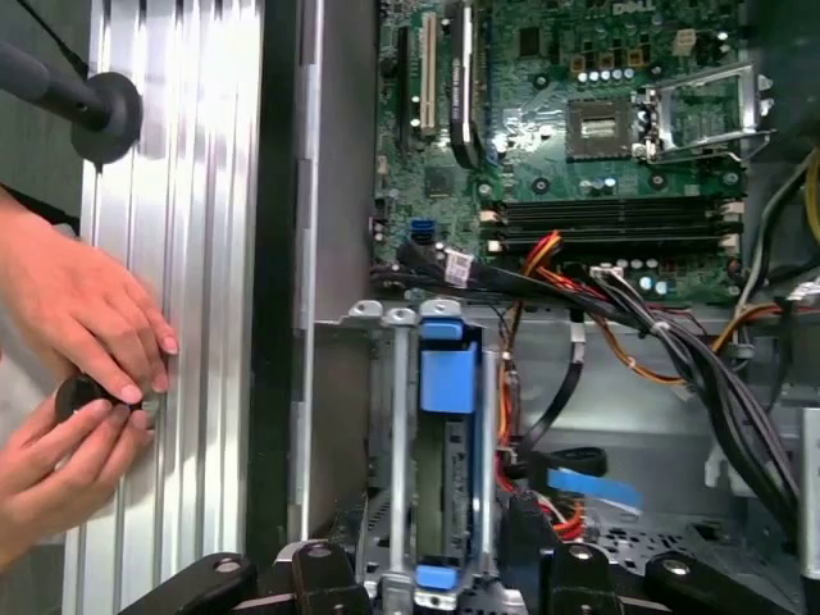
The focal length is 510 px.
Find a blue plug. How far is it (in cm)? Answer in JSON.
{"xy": [596, 488], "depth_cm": 16.4}
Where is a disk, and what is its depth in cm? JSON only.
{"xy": [450, 383], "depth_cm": 21.8}
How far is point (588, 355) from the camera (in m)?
0.353
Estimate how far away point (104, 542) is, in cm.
44.1
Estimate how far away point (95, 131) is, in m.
0.454
